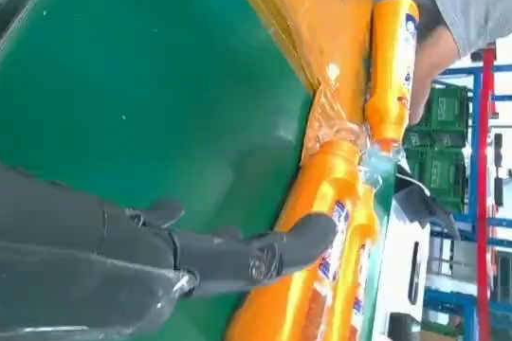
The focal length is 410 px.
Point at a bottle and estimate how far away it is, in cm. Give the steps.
Pixel: (396, 15)
Edges: (371, 72), (412, 76)
Size in pixels = √((412 - 371)² + (76 - 72)²) = 41 px
Real size ≈ 6.6 cm
Depth = focal length · real size / size in pixels = 410 · 6.6 / 41 = 66.0 cm
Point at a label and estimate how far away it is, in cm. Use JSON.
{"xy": [326, 270], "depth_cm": 39.6}
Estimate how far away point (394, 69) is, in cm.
66.5
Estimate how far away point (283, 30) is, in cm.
46.4
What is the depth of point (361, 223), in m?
0.512
